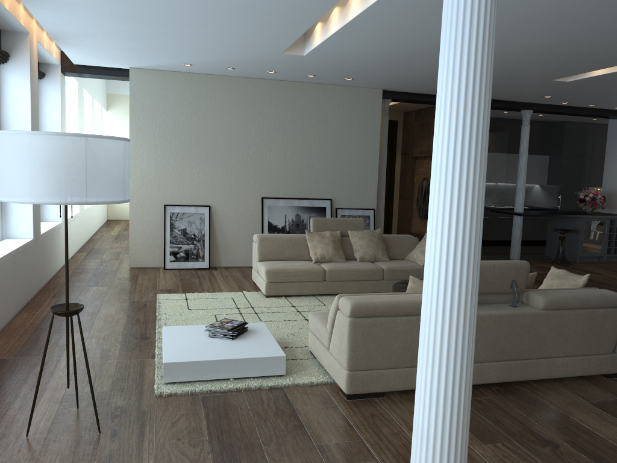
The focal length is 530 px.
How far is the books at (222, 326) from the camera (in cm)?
454.0
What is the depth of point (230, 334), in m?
4.530
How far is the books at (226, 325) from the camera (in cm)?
453.8
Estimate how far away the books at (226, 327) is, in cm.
453.0
